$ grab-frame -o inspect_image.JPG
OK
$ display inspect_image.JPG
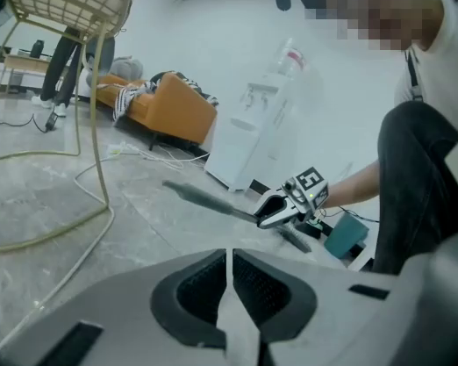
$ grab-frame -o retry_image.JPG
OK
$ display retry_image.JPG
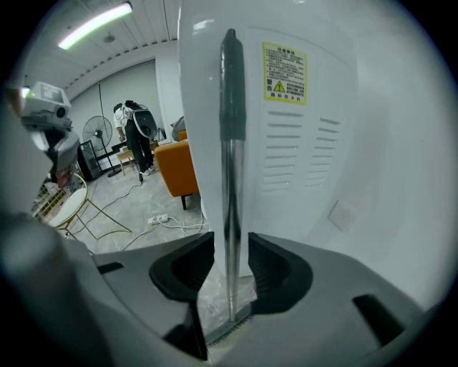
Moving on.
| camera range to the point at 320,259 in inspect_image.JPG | 0.60 m |
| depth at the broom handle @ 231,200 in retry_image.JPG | 0.10 m |
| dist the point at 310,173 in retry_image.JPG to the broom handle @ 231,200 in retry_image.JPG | 0.15 m |
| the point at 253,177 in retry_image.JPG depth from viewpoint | 0.16 m |
